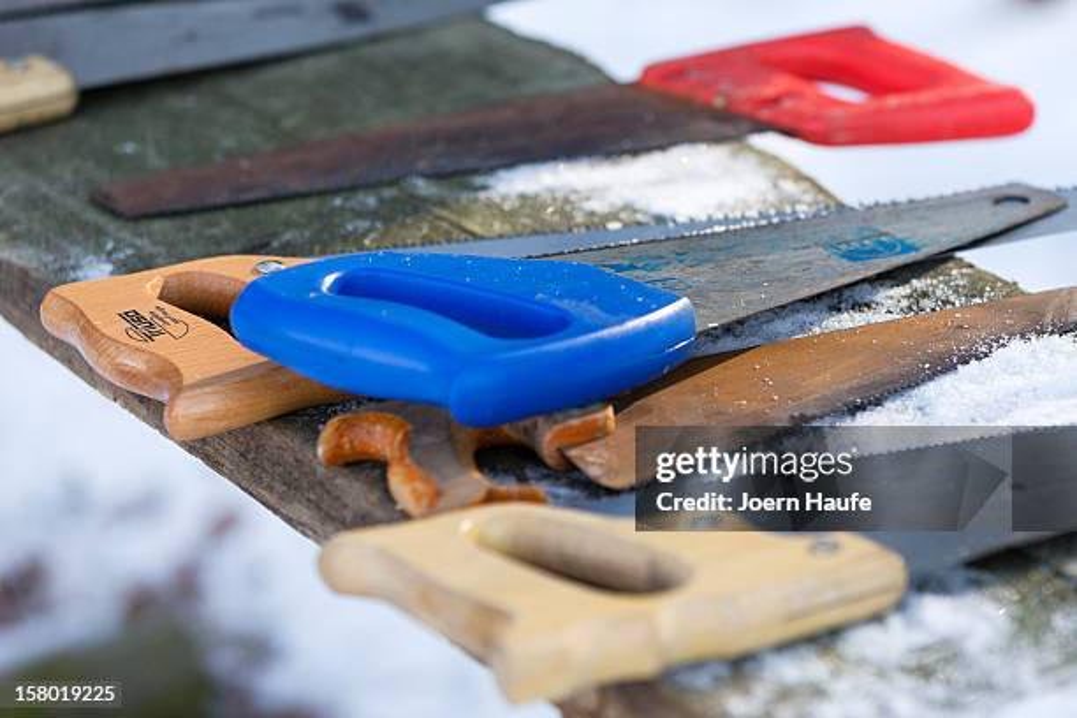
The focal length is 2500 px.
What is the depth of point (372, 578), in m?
0.798
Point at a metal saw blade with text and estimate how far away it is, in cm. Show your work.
Pixel: (785, 249)
Edge pixels: (426, 249), (1065, 201)
Size in the image = √((1065 - 426)² + (249 - 201)²) = 641 px
Real size ≈ 26.4 cm
Depth = focal length · real size / size in the image = 2500 · 26.4 / 641 = 103.0 cm
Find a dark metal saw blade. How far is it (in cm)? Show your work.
Pixel: (437, 148)
Edge pixels: (94, 196), (754, 122)
Size in the image = √((754 - 94)² + (196 - 122)²) = 664 px
Real size ≈ 32.9 cm
Depth = focal length · real size / size in the image = 2500 · 32.9 / 664 = 123.9 cm
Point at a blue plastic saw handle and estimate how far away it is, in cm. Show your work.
Pixel: (467, 329)
Edge pixels: (231, 319), (692, 340)
Size in the image = √((692 - 231)² + (340 - 319)²) = 461 px
Real size ≈ 16.4 cm
Depth = focal length · real size / size in the image = 2500 · 16.4 / 461 = 88.9 cm
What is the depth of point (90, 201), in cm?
119.3
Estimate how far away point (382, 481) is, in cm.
89.9
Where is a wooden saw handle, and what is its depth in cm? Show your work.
Pixel: (606, 588)
Edge pixels: (326, 578), (901, 593)
Size in the image = √((901 - 326)² + (593 - 578)²) = 575 px
Real size ≈ 18.2 cm
Depth = focal length · real size / size in the image = 2500 · 18.2 / 575 = 79.1 cm
